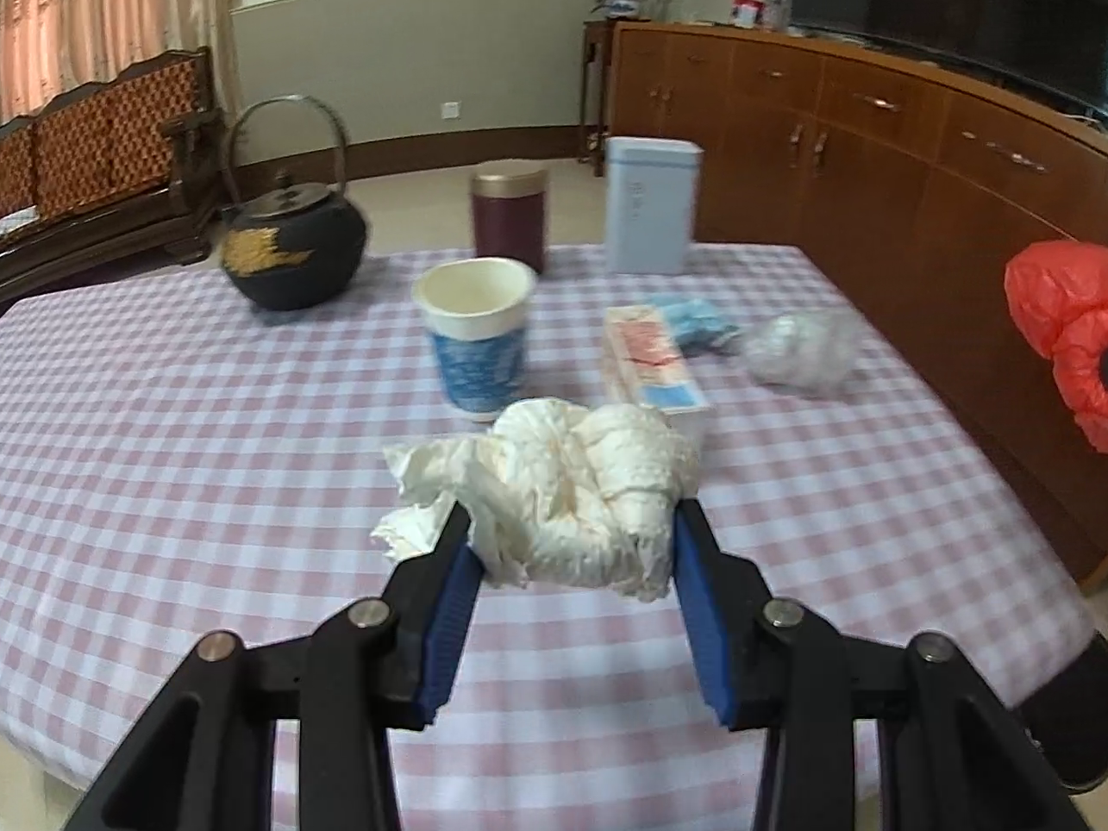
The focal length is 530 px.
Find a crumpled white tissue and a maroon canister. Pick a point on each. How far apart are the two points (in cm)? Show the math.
Crumpled white tissue: at (571, 490), depth ≈ 10.7 cm
Maroon canister: at (510, 217), depth ≈ 44.2 cm
Offset in the image plane ≈ 17.2 cm
Depth offset = 44.2 - 10.7 = 33.5 cm
Total distance = √(offset in the image plane² + depth offset²) = √(17.2² + 33.5²) = 37.7 cm
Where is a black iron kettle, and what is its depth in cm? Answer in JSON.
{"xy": [291, 253], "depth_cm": 38.0}
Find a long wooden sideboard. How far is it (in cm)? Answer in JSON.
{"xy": [976, 196], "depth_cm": 77.7}
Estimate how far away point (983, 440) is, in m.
0.871
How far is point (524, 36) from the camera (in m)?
2.170
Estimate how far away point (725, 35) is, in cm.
131.4
